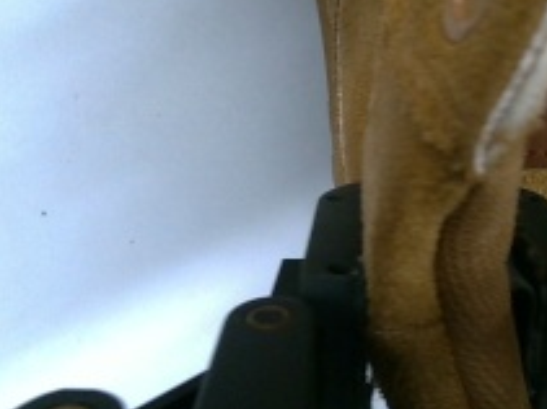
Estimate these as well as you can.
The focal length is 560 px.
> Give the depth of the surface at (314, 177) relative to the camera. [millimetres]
205
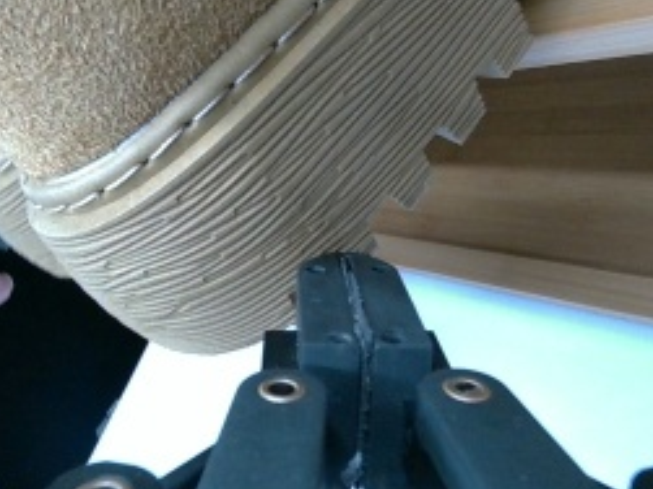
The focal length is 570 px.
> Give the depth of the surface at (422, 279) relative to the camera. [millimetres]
375
